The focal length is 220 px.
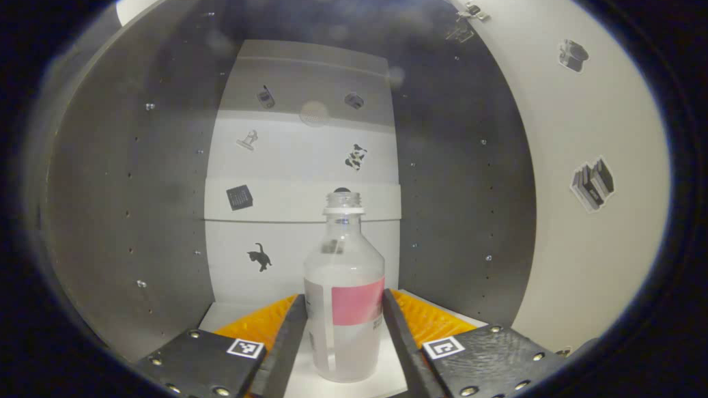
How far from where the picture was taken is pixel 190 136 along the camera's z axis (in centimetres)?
21.7

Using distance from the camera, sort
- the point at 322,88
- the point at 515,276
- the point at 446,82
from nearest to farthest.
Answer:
the point at 515,276, the point at 446,82, the point at 322,88

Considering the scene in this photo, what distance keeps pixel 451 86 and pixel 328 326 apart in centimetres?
38.5

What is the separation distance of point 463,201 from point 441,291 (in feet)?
0.56

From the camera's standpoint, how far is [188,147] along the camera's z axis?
216 millimetres

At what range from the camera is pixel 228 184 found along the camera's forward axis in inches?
12.82

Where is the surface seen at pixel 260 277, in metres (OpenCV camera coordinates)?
(-0.161, 0.159, 0.336)

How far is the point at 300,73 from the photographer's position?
0.39 m

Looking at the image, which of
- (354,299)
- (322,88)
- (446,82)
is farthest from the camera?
(322,88)

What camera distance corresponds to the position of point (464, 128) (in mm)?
275

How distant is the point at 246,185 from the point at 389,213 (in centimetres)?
27.4

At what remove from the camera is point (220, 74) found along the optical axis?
10.79 inches

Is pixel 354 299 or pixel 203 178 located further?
pixel 203 178

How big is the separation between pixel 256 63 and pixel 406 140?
0.38m

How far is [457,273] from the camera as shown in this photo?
0.29 m

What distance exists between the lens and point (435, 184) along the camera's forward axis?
34.3cm

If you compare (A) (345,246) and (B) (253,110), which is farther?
(B) (253,110)

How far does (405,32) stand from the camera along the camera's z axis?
335 mm

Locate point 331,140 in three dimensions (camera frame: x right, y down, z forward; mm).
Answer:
(-43, -127, 402)

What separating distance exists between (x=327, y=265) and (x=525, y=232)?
0.22 metres

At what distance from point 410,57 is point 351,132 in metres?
0.24

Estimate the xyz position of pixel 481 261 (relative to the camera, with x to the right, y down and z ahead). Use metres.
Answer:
(0.173, 0.099, 0.249)
